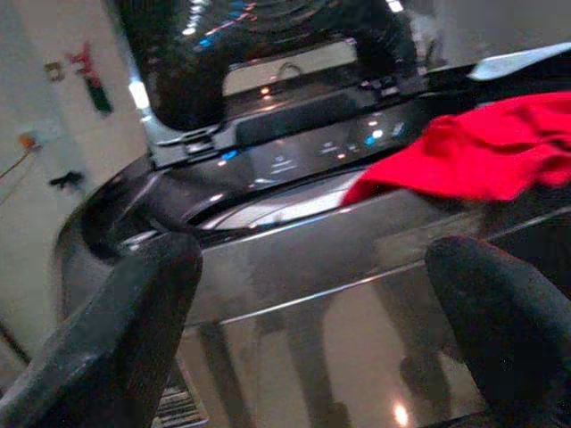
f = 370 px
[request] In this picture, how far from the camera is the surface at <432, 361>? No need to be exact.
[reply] Roughly 10 inches
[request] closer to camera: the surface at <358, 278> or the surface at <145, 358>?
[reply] The surface at <145, 358>
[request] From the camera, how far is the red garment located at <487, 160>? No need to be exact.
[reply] Roughly 9 inches
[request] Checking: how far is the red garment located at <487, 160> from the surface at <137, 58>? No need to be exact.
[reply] Roughly 19 inches
